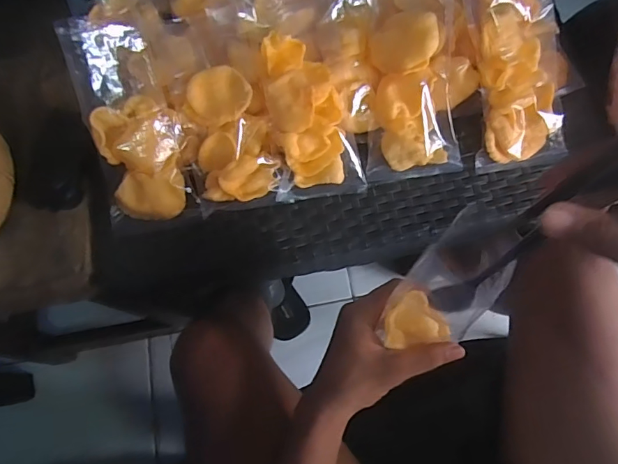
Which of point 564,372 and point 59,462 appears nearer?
point 564,372

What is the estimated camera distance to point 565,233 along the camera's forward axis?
0.234 metres

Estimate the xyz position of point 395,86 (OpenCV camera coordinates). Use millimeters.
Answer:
(87, -145, 457)

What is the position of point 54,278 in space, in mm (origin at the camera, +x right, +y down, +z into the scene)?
(-252, 47, 480)

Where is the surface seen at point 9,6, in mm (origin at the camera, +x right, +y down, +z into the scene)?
(-685, -518, 1136)

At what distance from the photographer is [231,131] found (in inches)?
18.49

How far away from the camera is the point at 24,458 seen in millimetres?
872

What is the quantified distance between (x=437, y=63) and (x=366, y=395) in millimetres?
316

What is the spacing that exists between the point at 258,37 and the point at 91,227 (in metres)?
0.259

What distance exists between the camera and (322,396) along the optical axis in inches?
14.47

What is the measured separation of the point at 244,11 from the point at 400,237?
266 mm

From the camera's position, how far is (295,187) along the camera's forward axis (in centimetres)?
47.5

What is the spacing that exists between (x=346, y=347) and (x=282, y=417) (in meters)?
0.087

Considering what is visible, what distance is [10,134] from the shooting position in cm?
52.3

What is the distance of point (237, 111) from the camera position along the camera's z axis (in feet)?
1.484

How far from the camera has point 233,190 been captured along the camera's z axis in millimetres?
473

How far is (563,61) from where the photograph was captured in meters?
0.478

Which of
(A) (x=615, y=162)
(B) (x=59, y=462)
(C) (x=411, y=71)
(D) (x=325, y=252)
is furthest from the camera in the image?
(B) (x=59, y=462)

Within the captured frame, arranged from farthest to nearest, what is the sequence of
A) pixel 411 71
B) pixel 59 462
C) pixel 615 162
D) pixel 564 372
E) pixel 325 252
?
pixel 59 462 → pixel 325 252 → pixel 411 71 → pixel 564 372 → pixel 615 162

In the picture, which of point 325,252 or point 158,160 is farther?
point 325,252

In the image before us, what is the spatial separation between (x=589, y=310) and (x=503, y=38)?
0.267 m

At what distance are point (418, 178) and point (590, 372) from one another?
0.242m
